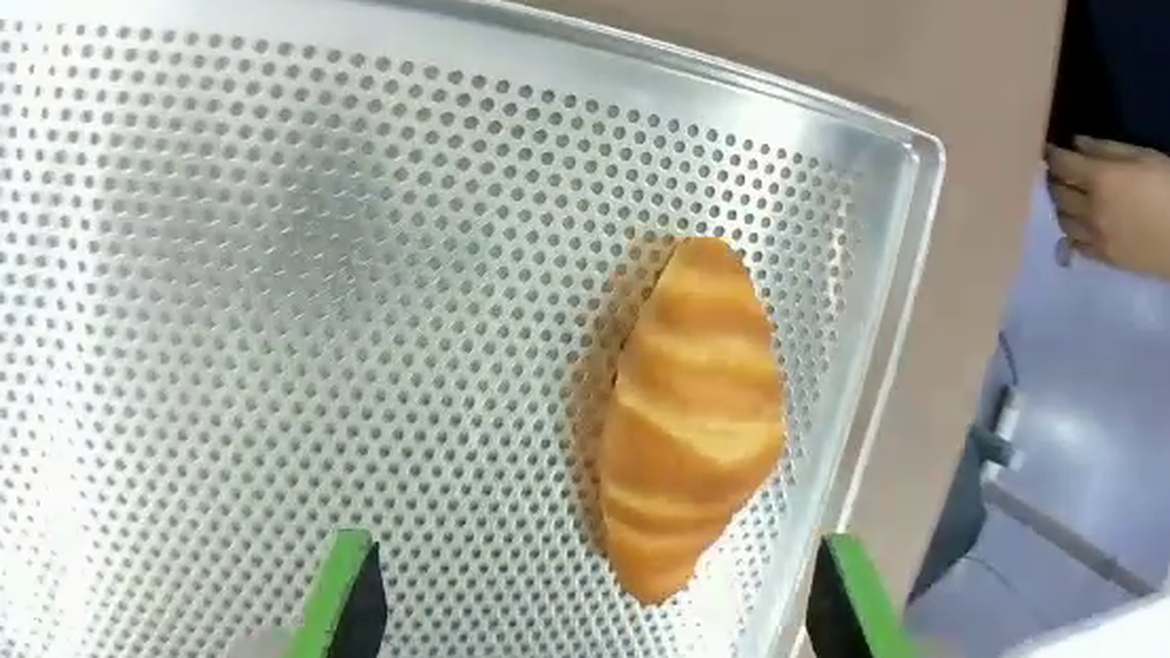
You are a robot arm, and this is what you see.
Q: When adding a border on one side to centre the tray at (293, 246), which side gets the border, left or right?
Options: left | right
A: left
Q: For a person standing where the camera is and facing the same way, which hand, left or right, is nearer to the tray at (293, 246)?
Options: right | left
A: left
